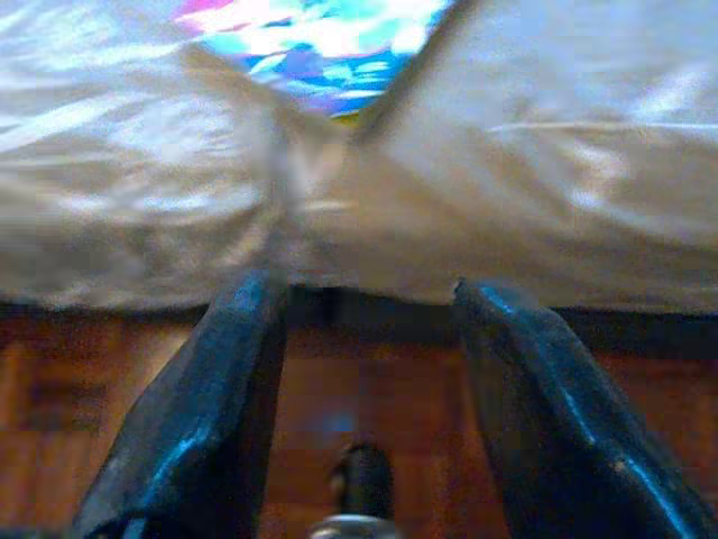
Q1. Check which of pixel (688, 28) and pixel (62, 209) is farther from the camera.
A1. pixel (62, 209)

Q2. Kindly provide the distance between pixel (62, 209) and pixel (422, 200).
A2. approximately 221 millimetres

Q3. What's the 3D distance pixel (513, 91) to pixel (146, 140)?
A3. approximately 207 millimetres

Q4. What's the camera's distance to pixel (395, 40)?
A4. approximately 248 millimetres

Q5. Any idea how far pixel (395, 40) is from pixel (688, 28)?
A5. approximately 156 millimetres

